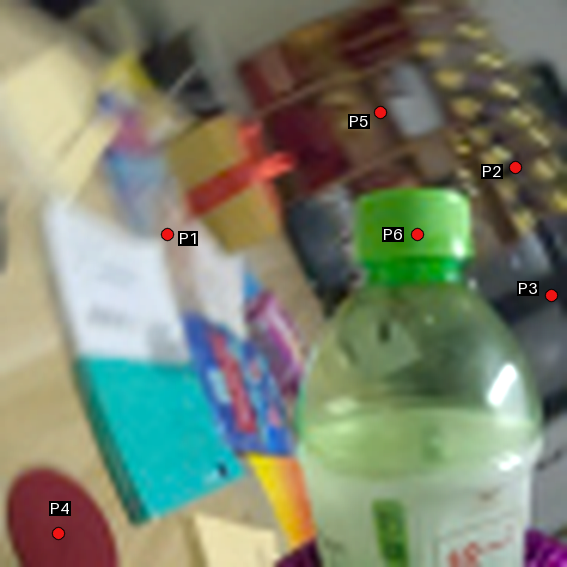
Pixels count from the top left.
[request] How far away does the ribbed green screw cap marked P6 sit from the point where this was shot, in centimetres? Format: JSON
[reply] {"answer_cm": 10}
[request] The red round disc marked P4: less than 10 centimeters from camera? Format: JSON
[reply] {"answer": false}
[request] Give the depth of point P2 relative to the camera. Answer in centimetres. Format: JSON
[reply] {"answer_cm": 304}
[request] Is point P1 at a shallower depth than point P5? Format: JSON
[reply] {"answer": true}
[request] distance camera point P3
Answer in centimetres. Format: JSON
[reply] {"answer_cm": 318}
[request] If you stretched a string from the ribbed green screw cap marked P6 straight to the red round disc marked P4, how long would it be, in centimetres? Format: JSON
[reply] {"answer_cm": 28}
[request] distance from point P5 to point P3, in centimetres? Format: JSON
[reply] {"answer_cm": 163}
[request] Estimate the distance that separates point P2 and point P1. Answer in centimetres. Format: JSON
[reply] {"answer_cm": 293}
